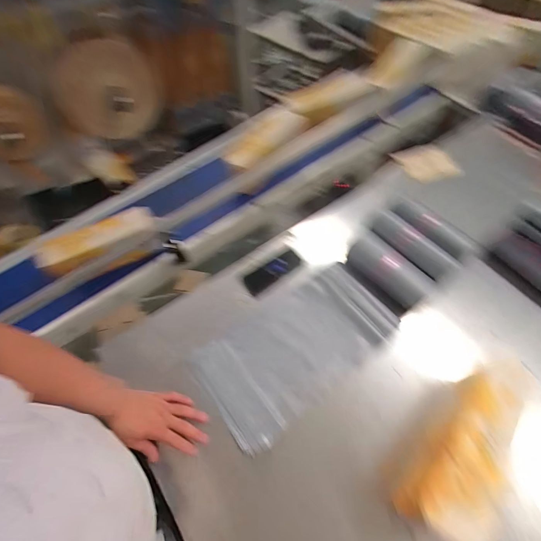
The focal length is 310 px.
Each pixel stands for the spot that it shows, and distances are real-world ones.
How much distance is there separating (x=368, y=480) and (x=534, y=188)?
111.1cm

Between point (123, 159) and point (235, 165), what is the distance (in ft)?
3.813

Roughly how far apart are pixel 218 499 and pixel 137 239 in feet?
2.406

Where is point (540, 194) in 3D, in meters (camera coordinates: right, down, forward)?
(0.930, -0.262, 1.058)

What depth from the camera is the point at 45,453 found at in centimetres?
27.6

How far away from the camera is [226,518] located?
562mm

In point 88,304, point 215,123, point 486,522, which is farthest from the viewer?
point 215,123

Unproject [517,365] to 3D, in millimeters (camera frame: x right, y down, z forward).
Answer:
(642, 248, 794)

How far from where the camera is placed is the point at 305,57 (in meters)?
2.386

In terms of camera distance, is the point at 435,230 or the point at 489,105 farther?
the point at 489,105

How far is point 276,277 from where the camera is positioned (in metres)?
0.792

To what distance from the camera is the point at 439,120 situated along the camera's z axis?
50.46 inches

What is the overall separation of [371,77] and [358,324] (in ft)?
3.658

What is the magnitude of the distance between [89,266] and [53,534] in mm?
869

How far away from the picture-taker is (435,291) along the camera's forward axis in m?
0.766

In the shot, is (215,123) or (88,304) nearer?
(88,304)

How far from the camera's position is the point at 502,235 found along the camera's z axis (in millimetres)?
785

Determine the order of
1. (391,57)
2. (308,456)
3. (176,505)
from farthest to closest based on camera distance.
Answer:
(391,57) → (308,456) → (176,505)

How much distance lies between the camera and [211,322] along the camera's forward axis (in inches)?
28.28

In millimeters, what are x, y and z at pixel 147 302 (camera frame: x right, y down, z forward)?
(-431, 113, 1081)

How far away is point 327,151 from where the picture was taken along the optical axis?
1.180 metres

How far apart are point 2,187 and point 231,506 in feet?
6.941

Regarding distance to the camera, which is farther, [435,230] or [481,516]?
[435,230]
